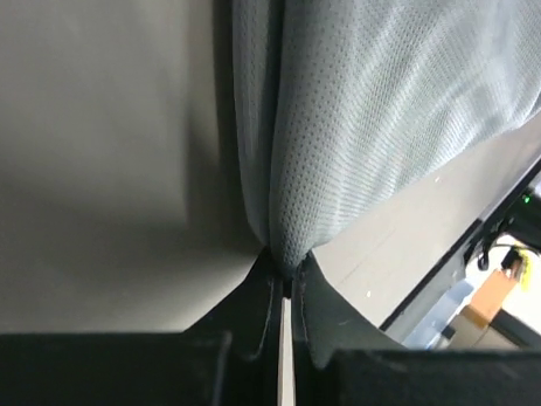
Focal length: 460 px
Prompt: Along the viewing direction, how far away is the pinched cloth @ (x=361, y=89)? Answer in a sentence.
Response: In this image, the depth of the pinched cloth @ (x=361, y=89) is roughly 116 millimeters.

Prompt: Does the camera see the surface at (x=275, y=227) from a shorter distance than the surface at (x=39, y=227)? Answer yes or no.
Response: No

Prompt: Next, the distance between the surface at (x=404, y=242) and the pinched cloth @ (x=361, y=89). Answer in a sentence.
Response: Going straight from the surface at (x=404, y=242) to the pinched cloth @ (x=361, y=89) covers 193 millimeters.

Prompt: Which one is closer to the lens, the surface at (x=385, y=107) or the surface at (x=404, y=242), in this image? Answer in a sentence.
Response: Looking at the surface at (x=385, y=107) and the surface at (x=404, y=242), the camera sits closer to the surface at (x=385, y=107).

Prompt: Depth-wise, how much farther is the surface at (x=145, y=318) than the surface at (x=19, y=122)? Answer in a sentence.
Response: The distance from the camera to the surface at (x=145, y=318) minus the distance to the surface at (x=19, y=122) comes out to 54 millimeters.

Prompt: Depth estimate for the surface at (x=342, y=129), please. Answer in a sentence.
Response: The surface at (x=342, y=129) appears at a camera distance of 108 millimeters.

